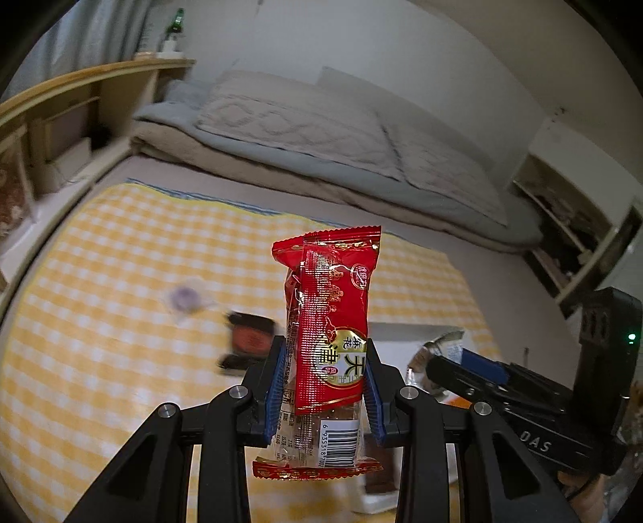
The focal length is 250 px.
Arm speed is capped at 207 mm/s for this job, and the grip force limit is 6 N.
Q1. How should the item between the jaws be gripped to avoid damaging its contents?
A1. Gently, without crushing it

Q2. What's the z-distance of pixel (296, 191) from the camera? (in cm)
A2. 69.2

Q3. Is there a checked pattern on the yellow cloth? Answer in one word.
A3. Yes

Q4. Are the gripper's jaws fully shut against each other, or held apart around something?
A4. Held apart around something

Q5. Between the red snack at (328, 342) and the dark packet at (247, 342), which is further from where the shot was taken?
A5. dark packet

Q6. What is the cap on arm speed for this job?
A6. 207 mm/s

Q7. Does the camera see pixel (285, 369) at a greater distance than pixel (441, 240)?
A7. no

